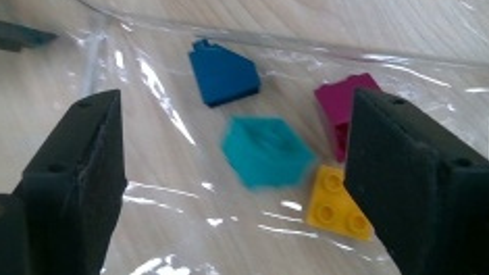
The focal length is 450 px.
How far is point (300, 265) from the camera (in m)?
0.247
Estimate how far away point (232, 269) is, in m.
0.251
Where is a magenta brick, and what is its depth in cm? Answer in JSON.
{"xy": [340, 98], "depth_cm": 23.6}
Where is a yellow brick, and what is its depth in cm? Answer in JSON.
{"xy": [333, 205], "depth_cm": 22.8}
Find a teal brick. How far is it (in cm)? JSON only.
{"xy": [267, 151], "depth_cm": 23.8}
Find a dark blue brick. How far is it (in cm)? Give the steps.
Location: (223, 71)
Opposite edges: (216, 45), (234, 98)
Span in pixels = sqrt((234 - 216)**2 + (98 - 45)**2) = 56 px
Actual span ~ 2.9 cm
Distance = focal length * actual span / span in pixels = 450 * 2.9 / 56 = 23.3 cm
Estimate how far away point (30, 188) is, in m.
0.070
